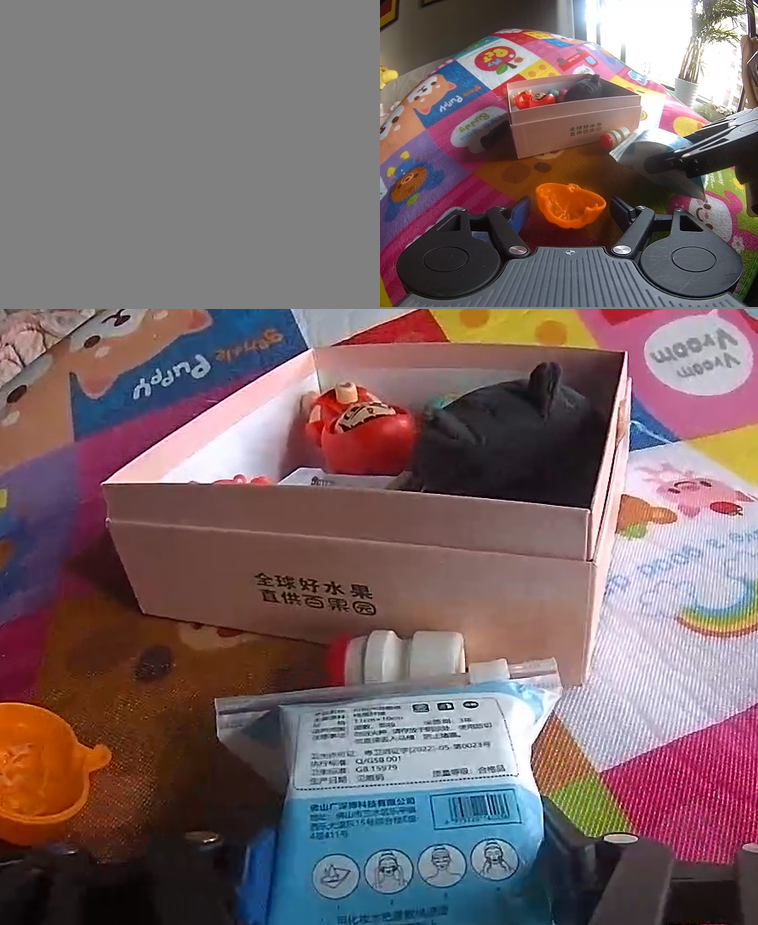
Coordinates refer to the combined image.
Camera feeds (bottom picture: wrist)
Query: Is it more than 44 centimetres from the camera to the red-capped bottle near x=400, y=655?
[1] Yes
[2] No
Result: [2] No
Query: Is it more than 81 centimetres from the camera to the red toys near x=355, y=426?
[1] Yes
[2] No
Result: [2] No
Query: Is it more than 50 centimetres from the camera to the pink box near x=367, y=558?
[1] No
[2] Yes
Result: [1] No
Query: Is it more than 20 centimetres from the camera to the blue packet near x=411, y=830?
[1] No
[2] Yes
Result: [1] No
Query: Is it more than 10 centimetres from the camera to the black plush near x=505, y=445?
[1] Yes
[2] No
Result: [1] Yes
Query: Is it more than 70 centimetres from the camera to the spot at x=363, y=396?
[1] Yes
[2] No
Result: [2] No
